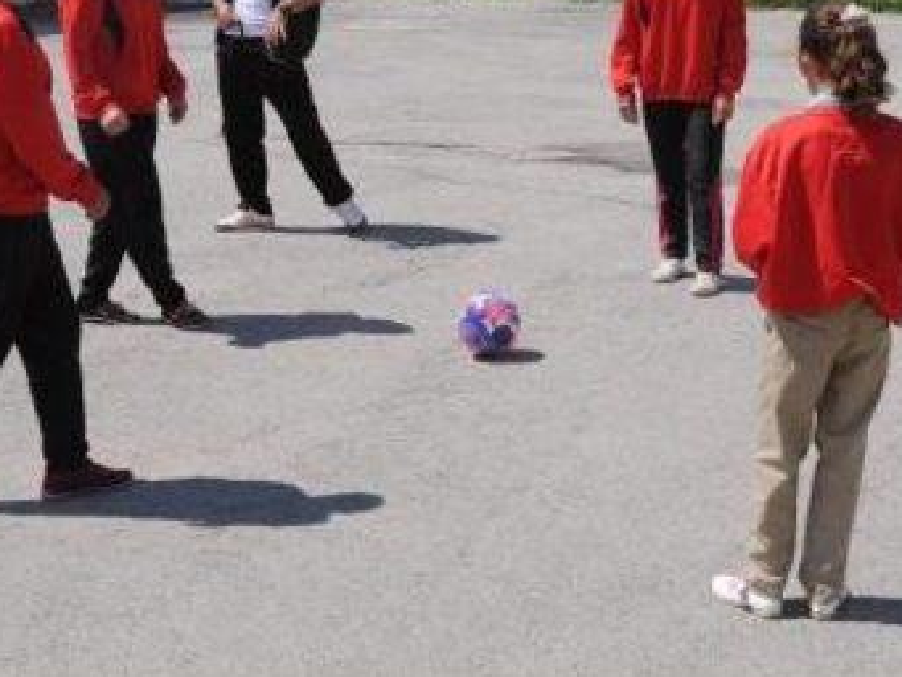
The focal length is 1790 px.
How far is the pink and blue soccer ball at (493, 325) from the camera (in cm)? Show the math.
Opposite edges: (489, 291), (489, 359)
Physical span ≈ 25.9 cm
Span in pixels = 359 − 291 = 68 px
Distance = focal length × physical span ÷ span in pixels = 1790 × 25.9 ÷ 68 = 681.8 cm
